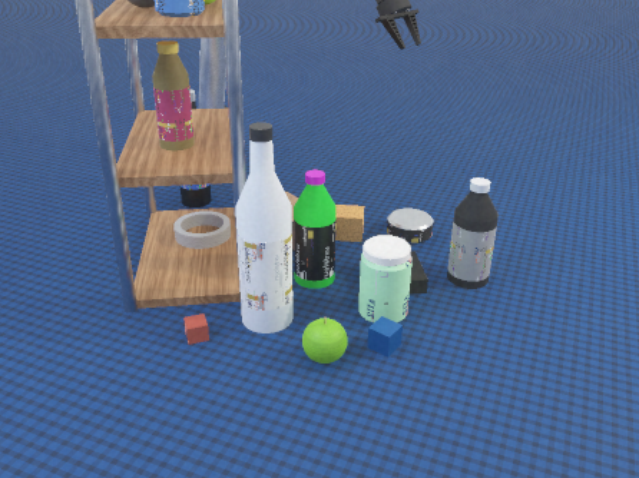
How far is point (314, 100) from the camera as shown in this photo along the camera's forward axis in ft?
6.330

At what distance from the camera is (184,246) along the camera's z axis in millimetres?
1103

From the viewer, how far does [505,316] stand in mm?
953

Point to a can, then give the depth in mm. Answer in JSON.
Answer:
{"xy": [410, 225], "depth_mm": 1137}

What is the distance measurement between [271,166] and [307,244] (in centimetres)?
19.4

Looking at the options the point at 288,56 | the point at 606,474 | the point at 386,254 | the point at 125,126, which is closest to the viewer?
the point at 606,474

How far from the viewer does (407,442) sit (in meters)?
0.738

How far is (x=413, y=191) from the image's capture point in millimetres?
1351

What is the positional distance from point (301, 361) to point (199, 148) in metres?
0.360

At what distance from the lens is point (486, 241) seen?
3.211 ft

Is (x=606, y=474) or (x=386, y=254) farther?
(x=386, y=254)

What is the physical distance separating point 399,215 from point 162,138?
45.8 centimetres

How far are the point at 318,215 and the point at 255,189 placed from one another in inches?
6.23

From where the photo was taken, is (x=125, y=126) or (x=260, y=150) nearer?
(x=260, y=150)

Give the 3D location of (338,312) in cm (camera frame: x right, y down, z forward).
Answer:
(3.0, 11.2, 96.1)

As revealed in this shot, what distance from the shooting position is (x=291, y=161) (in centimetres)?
149.5

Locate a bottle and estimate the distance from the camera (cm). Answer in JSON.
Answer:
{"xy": [473, 238], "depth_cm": 97.5}

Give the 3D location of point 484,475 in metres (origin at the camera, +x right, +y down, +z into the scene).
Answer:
(0.182, 0.261, 0.697)

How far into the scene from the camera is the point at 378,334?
86.4 cm
